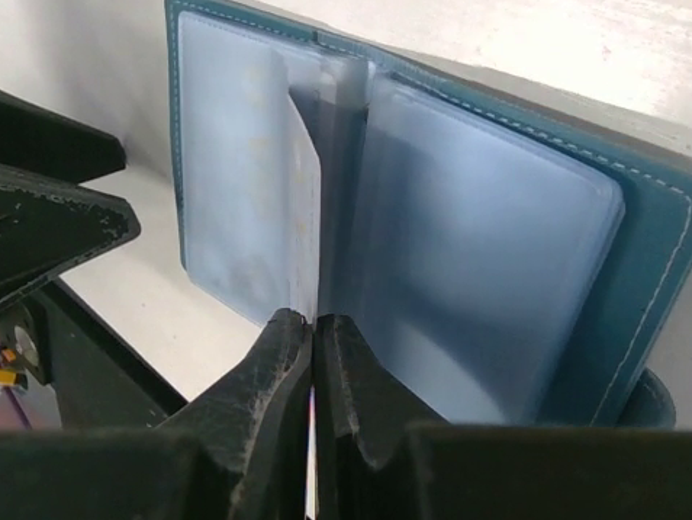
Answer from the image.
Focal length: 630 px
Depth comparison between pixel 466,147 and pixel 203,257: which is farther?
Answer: pixel 203,257
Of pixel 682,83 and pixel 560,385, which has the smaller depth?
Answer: pixel 682,83
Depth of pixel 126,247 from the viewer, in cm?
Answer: 27.9 cm
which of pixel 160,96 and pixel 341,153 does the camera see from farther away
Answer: pixel 160,96
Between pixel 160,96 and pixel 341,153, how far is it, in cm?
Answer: 9.6 cm
